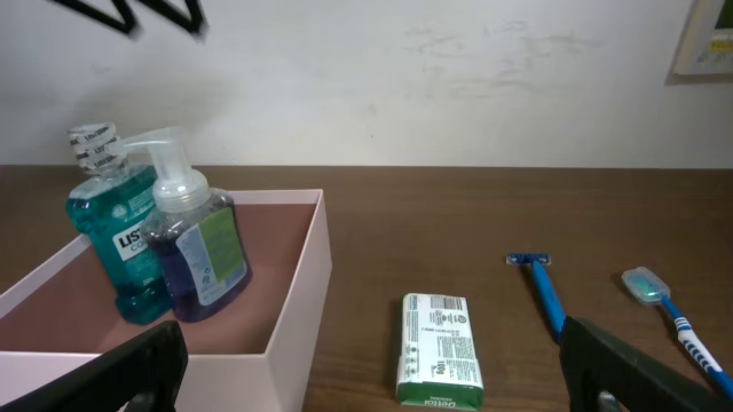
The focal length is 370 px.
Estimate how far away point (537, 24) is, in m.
0.50
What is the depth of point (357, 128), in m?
0.61
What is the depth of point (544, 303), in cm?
32.5
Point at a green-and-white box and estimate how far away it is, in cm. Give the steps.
Location: (439, 372)
Endpoints: (401, 349), (474, 354)
Apparent size = sqrt((474 - 401)^2 + (354 - 349)^2) = 73 px
True size: about 5.1 cm
Depth = focal length * true size / apparent size = 370 * 5.1 / 73 = 25.8 cm
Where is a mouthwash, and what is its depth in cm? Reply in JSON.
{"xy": [110, 204], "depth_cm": 28.1}
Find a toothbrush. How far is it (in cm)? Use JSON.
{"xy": [647, 287], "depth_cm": 32.7}
